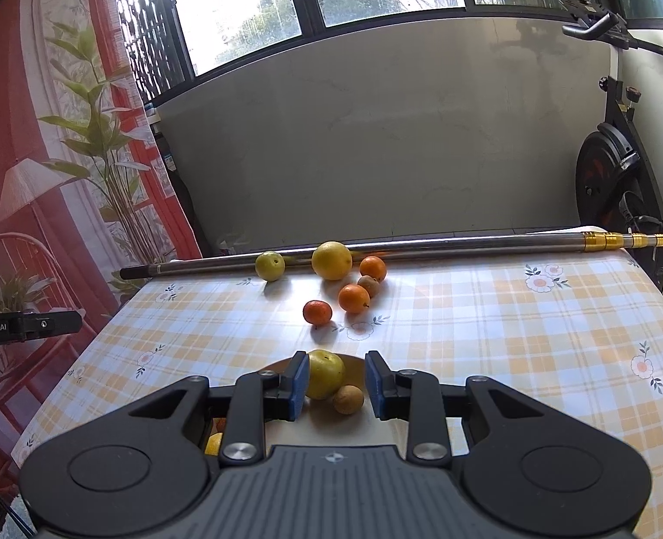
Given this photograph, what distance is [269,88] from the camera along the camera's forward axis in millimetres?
1294

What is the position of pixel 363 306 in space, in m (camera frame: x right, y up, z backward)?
(0.038, -0.044, -0.384)

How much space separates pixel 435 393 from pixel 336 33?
1.533 meters

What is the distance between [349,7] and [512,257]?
4.605 feet

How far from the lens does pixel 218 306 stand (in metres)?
0.491

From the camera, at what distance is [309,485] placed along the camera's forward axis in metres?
0.044

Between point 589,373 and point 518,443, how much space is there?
0.918 feet

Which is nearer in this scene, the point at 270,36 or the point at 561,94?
the point at 561,94

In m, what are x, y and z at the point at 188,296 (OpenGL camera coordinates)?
(-0.258, -0.048, -0.542)

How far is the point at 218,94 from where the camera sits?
1.356 metres

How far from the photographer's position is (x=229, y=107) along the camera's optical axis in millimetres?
1383

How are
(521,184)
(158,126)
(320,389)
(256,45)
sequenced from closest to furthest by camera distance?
(320,389) < (521,184) < (256,45) < (158,126)

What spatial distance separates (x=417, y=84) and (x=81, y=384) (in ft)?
4.680

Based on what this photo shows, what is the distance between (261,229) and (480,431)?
1740mm

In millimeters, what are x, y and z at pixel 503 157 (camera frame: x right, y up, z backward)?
(742, 489, -1199)

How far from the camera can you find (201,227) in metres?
1.804

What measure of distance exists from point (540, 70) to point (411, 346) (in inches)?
52.49

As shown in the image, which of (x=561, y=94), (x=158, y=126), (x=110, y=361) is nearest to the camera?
(x=110, y=361)

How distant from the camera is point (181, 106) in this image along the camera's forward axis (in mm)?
1423

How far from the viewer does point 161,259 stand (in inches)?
39.19

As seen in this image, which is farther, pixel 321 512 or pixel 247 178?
pixel 247 178

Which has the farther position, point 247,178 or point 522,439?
point 247,178

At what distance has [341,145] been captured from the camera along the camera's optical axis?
1378mm
